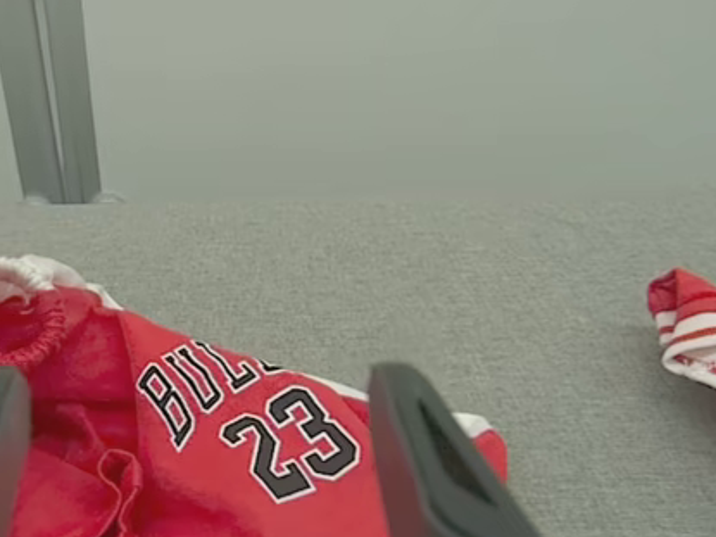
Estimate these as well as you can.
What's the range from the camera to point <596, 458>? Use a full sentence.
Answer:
Point <596, 458> is at a depth of 30.0 cm.
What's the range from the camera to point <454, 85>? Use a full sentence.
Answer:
Point <454, 85> is at a depth of 75.6 cm.
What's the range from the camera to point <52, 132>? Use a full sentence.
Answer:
Point <52, 132> is at a depth of 72.4 cm.
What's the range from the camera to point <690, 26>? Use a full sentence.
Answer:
Point <690, 26> is at a depth of 75.9 cm.
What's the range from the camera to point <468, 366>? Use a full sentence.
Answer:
Point <468, 366> is at a depth of 33.7 cm.
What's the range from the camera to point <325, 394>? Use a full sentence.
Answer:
Point <325, 394> is at a depth of 26.7 cm.
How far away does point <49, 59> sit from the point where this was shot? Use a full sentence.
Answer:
Looking through the camera, point <49, 59> is about 69.4 cm away.
